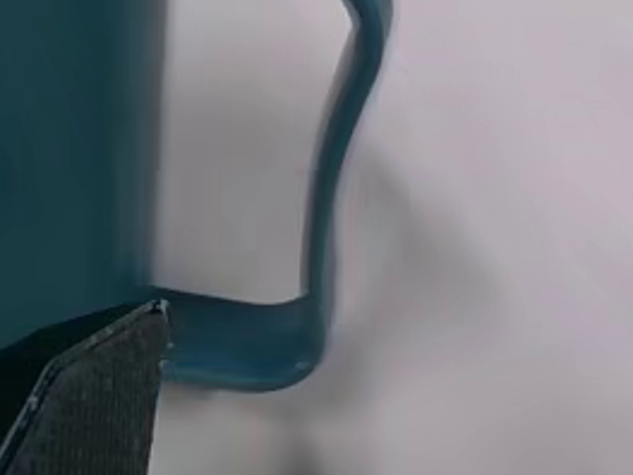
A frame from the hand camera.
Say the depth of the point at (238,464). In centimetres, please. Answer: 15.0
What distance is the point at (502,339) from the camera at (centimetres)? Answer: 17.8
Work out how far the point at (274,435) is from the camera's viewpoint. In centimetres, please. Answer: 15.4
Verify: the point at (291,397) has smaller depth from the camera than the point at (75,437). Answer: no
